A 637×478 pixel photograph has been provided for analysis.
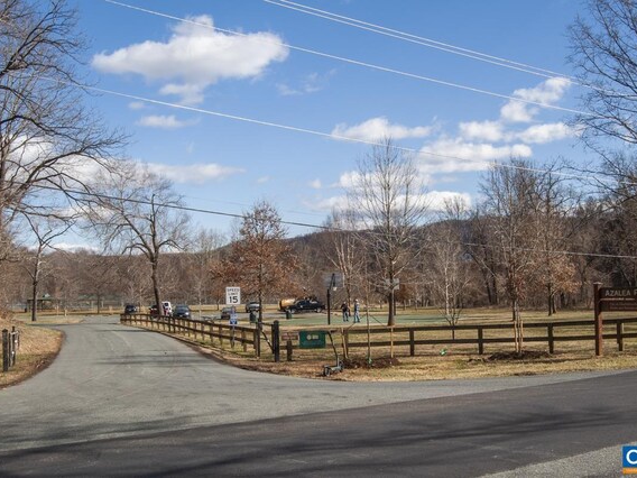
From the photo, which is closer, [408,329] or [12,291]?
[408,329]

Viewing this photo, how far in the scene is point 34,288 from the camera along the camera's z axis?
68.7m

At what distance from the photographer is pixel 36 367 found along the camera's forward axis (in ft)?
75.1

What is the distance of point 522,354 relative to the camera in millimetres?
21107

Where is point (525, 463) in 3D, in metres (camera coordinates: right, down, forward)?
(2.19, 2.37, 6.84)

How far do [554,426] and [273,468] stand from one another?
162 inches

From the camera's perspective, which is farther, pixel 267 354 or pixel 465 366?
pixel 267 354

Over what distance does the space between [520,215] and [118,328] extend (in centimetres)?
3259

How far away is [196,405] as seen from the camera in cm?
1231

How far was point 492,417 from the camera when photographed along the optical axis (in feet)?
31.7

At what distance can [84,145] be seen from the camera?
836 inches

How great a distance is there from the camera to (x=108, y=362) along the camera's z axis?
23.7 m

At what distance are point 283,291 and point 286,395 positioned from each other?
31.1 meters

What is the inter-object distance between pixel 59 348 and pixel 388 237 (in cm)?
2067

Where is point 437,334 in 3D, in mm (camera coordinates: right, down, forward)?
(6540, 5248, 35517)

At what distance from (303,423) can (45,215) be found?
13606 millimetres

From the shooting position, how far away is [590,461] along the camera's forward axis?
683cm

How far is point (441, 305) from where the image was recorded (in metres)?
78.9

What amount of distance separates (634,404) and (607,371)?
254 inches

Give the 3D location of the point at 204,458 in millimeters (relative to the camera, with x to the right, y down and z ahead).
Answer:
(-1331, 2567, 7645)

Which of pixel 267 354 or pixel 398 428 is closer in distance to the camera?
pixel 398 428

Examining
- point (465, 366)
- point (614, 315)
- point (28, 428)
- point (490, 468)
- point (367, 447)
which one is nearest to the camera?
point (490, 468)

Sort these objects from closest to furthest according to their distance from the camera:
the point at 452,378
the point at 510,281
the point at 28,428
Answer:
the point at 28,428
the point at 452,378
the point at 510,281
